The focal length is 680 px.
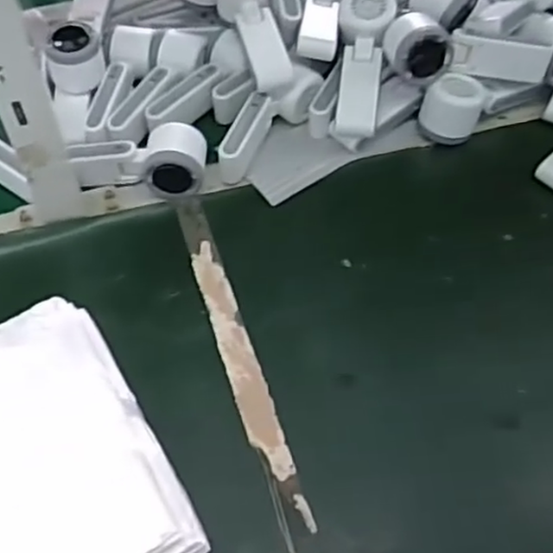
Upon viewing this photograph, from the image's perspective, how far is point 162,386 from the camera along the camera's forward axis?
1.809ft

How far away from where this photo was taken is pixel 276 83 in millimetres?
682

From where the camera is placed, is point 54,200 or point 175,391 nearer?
point 175,391

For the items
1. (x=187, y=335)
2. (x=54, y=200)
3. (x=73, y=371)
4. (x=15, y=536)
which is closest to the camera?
(x=15, y=536)

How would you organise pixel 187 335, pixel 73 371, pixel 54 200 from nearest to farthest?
pixel 73 371, pixel 187 335, pixel 54 200

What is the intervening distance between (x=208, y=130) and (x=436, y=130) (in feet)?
0.79

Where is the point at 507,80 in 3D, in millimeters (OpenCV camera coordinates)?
(239, -204, 709)

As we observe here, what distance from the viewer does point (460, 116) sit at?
689 mm

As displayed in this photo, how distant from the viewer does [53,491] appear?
18.31 inches

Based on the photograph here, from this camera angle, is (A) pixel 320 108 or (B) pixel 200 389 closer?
(B) pixel 200 389

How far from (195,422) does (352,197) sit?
0.901ft

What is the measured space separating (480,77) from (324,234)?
0.24m

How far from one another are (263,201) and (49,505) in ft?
1.12

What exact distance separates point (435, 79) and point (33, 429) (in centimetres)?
49.7

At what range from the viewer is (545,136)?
2.331ft

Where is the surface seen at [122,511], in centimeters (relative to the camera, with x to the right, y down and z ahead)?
(-10.5, 15.8, 45.6)

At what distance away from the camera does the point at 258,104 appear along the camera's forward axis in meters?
0.69

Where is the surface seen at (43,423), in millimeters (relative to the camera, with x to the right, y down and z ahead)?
(-170, 107, 490)

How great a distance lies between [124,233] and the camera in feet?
2.03

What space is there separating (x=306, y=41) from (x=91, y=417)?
1.415 feet

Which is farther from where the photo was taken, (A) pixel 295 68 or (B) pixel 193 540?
(A) pixel 295 68

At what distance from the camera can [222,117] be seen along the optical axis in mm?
722

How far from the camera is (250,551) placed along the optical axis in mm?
480
